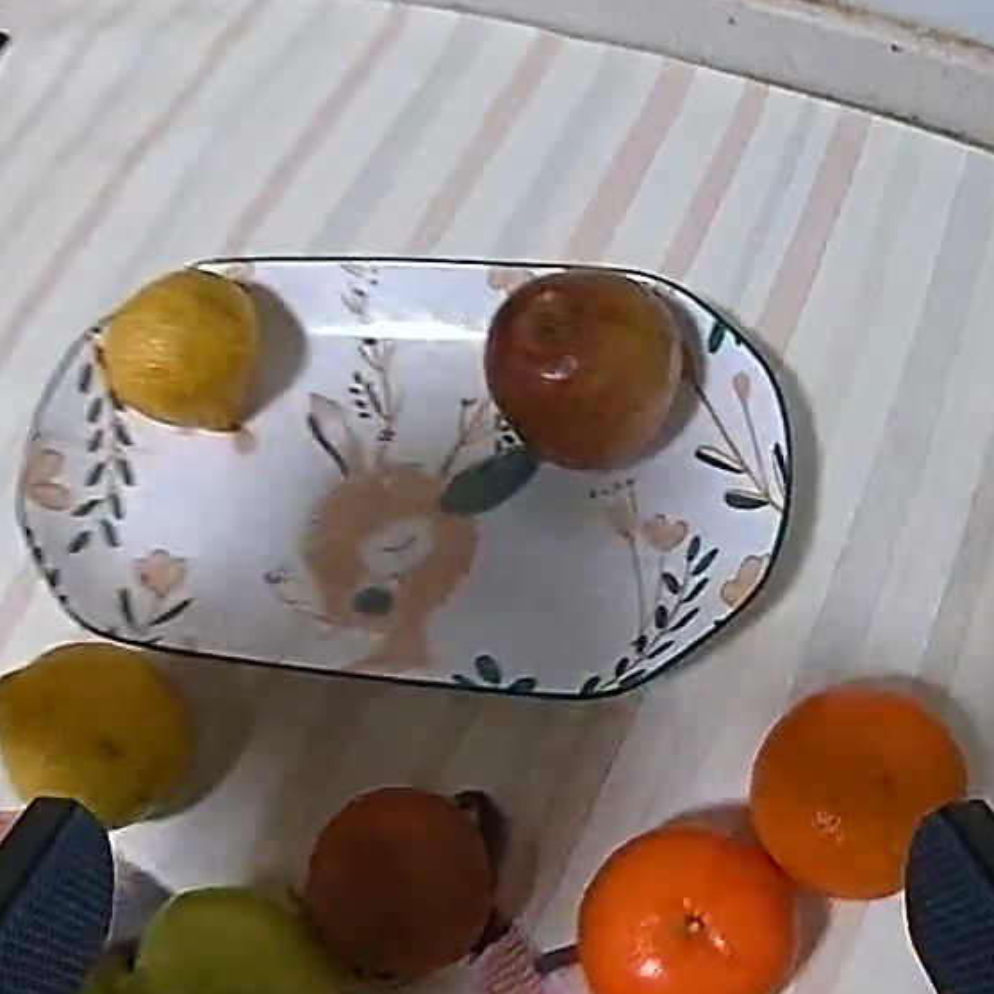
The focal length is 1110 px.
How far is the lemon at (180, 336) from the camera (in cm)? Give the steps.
True size ≈ 5.6 cm
Edges: (164, 422), (193, 268)
Size in the image = √((193 - 164)² + (422 - 268)²) = 157 px
Depth = focal length · true size / size in the image = 1110 · 5.6 / 157 = 39.6 cm
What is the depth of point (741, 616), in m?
0.360
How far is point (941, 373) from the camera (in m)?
0.385
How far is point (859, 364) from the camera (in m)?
0.391
